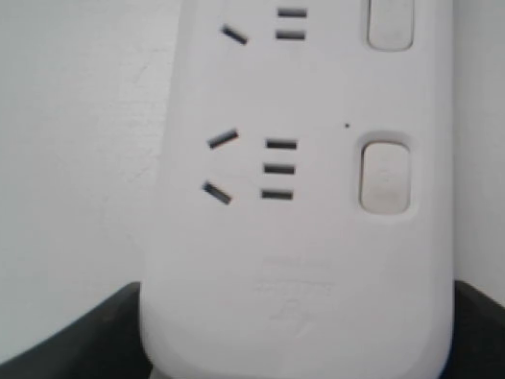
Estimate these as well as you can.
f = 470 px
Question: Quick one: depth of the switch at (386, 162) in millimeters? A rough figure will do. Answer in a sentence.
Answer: It's roughly 110 millimeters from the lens.

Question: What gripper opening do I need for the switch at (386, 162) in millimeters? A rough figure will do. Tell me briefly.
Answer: Around 11 millimeters across.

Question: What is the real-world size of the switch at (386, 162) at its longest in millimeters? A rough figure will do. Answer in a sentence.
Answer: It measures roughly 17 millimeters.

